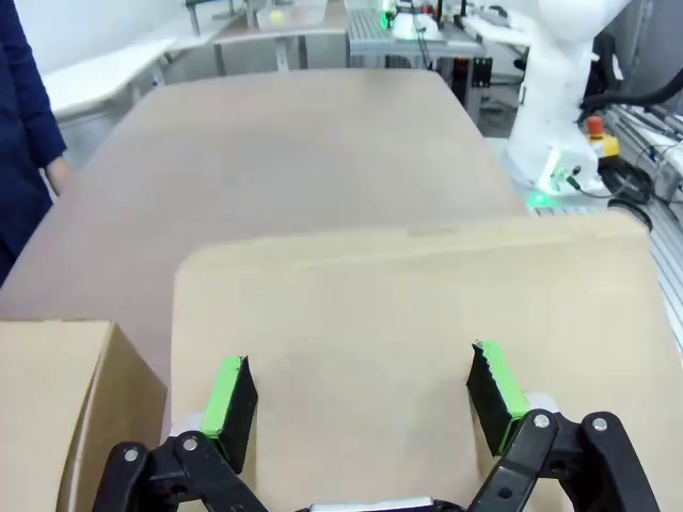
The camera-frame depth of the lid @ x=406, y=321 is 15cm.
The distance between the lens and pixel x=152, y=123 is 56cm.
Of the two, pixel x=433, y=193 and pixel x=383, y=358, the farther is pixel x=433, y=193.
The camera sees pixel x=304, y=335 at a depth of 15cm.
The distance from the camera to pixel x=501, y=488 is 7cm.
